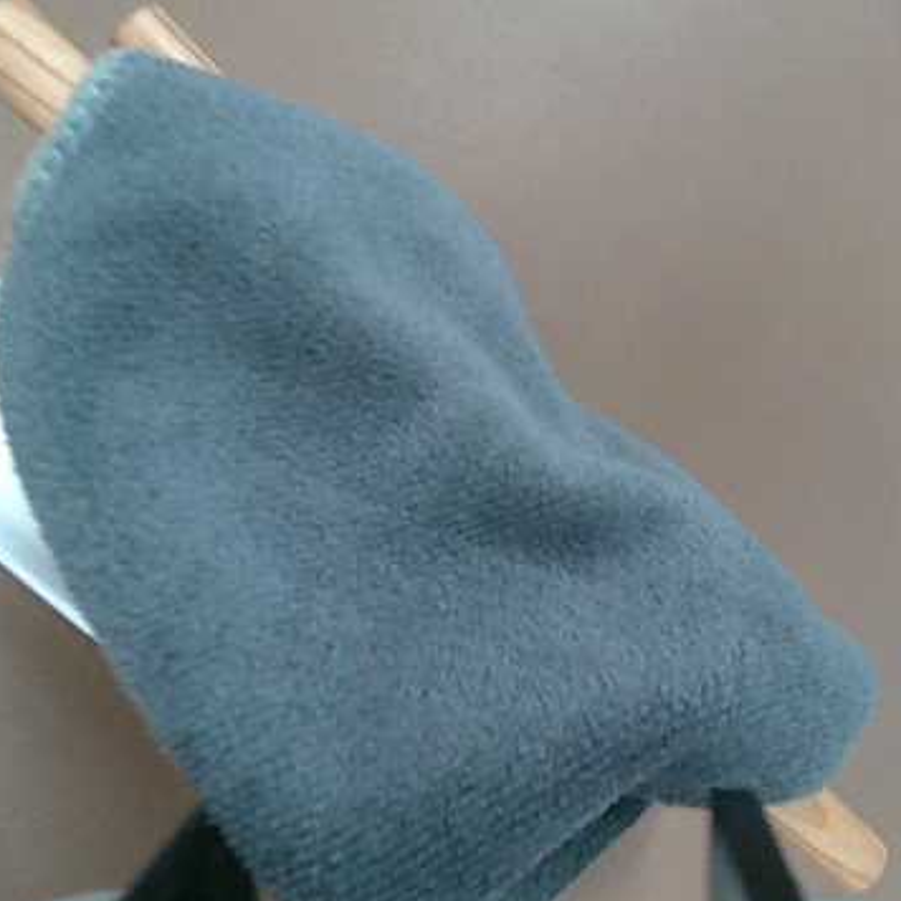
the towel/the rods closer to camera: The towel
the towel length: 13 centimetres
